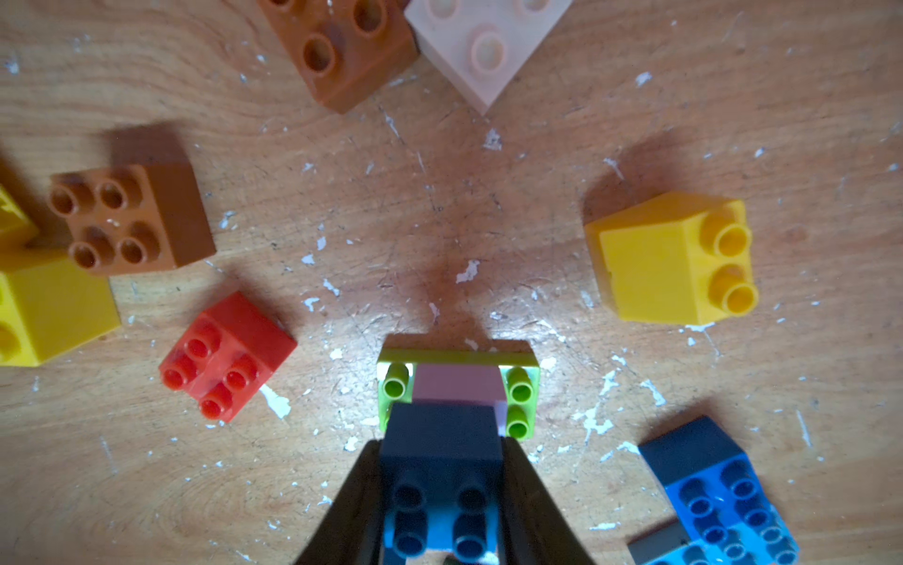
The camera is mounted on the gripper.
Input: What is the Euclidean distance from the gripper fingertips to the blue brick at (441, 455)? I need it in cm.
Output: 2.5 centimeters.
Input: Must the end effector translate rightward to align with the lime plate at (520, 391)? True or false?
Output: True.
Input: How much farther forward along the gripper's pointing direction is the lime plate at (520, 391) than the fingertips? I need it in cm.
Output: 2.9 centimeters.
